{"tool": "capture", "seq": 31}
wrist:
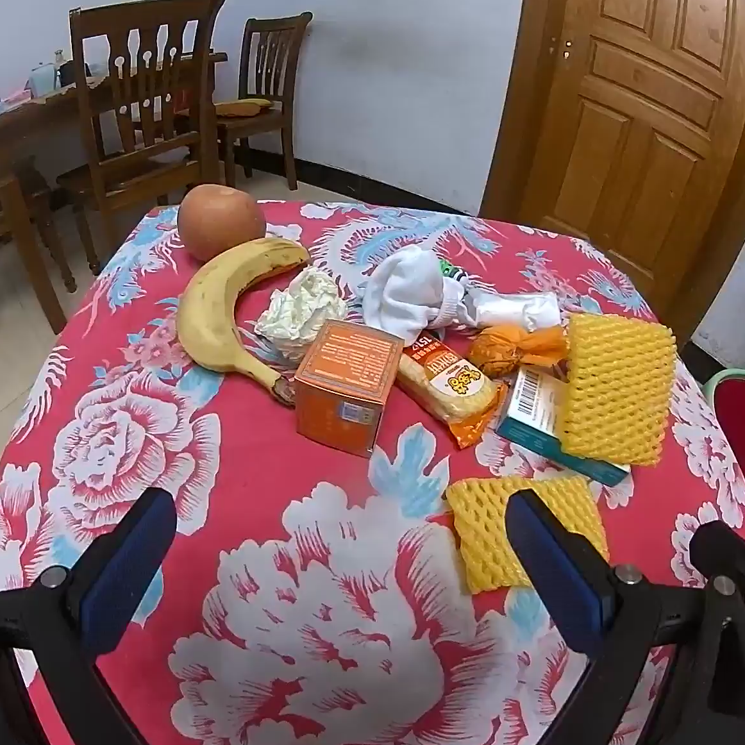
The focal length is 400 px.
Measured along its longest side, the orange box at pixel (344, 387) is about 66 millimeters.
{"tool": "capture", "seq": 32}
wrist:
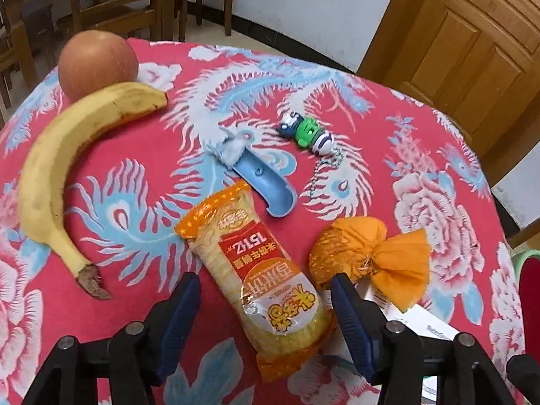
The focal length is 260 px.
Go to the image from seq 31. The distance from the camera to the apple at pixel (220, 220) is 283 millimeters.
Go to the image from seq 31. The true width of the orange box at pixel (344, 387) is 44 millimeters.
